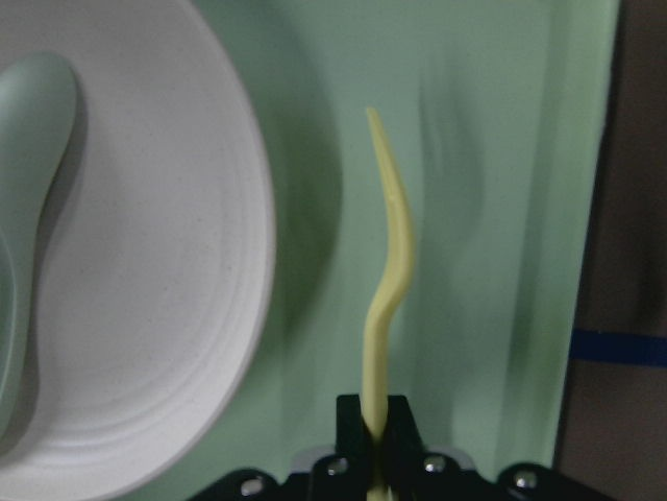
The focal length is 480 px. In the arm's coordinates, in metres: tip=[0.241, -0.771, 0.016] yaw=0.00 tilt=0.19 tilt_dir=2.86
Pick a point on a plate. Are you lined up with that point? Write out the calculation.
Plate: at (156, 247)
Going straight down, the gripper lands at: (375, 412)
Error right in the picture ≈ -0.078 m
Error up in the picture ≈ 0.060 m
Picture right, in the arm's axes = (cos(yaw), sin(yaw)) = (cos(0.00), sin(0.00)) = (1.000, 0.000)
Picture up, in the arm's axes = (-sin(yaw), cos(yaw)) = (0.000, 1.000)
Move = error right * picture right + error up * picture up = -0.078 * (1.000, 0.000) + 0.060 * (0.000, 1.000) = (-0.078, 0.060) m
Goal = tip + move = (0.241, -0.771) + (-0.078, 0.060) = (0.163, -0.711) m
Length of the move = sqrt((-0.078)^2 + 0.060^2) = 0.098 m
Lined up (within 0.02 m)? 0.098 >= 0.02, so no
